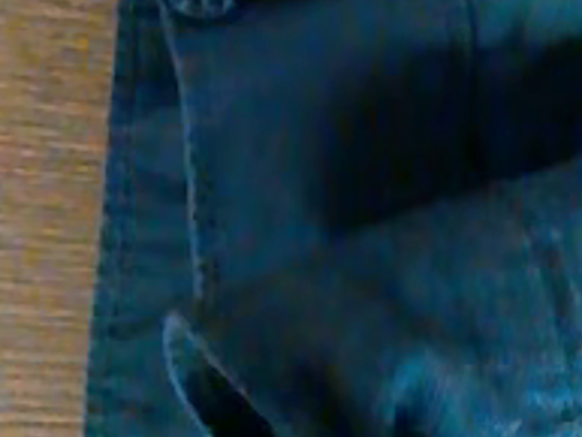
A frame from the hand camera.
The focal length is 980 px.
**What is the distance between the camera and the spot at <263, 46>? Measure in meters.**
0.147 m

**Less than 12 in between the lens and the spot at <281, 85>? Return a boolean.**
true

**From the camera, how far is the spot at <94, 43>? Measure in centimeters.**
14.8 cm

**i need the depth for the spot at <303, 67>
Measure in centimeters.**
14.9 cm

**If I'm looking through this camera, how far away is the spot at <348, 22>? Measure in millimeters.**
149 mm

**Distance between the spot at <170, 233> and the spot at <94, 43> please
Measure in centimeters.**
3.1 cm

